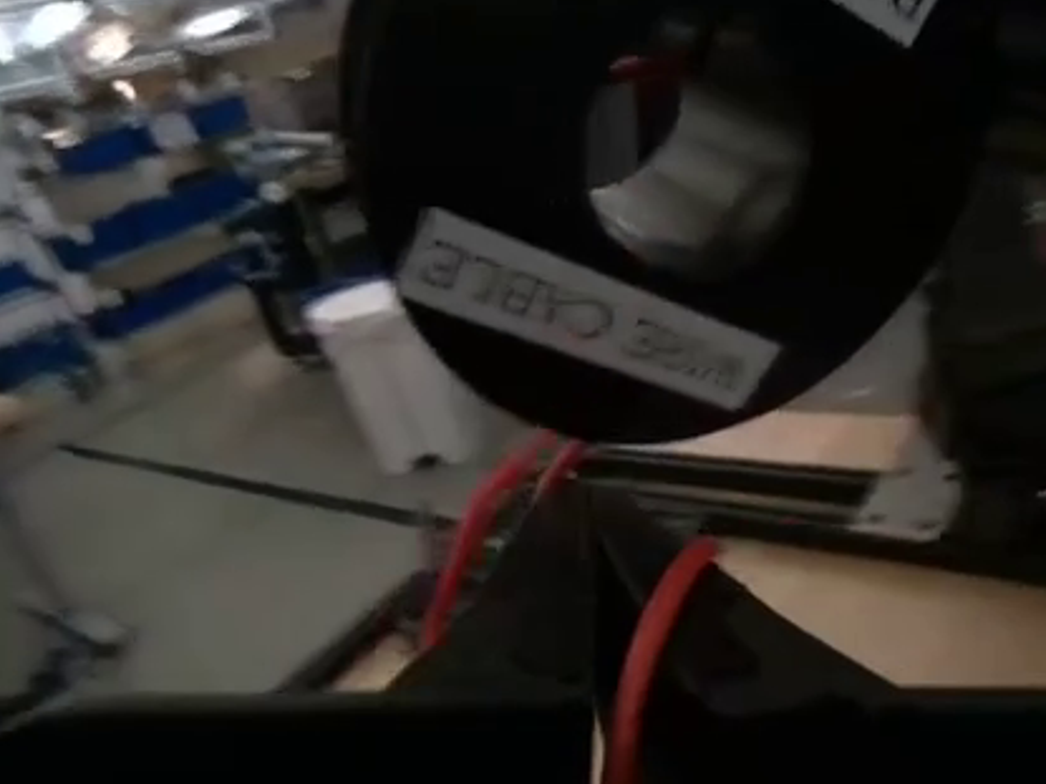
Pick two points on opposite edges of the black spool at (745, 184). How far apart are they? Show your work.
Real size ~ 7.1 cm
Opposite edges: (356, 184), (966, 184)
Apparent size = 966 - 356 = 610 px
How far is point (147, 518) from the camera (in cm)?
309.8
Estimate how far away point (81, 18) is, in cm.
490.9
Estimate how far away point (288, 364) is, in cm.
454.6
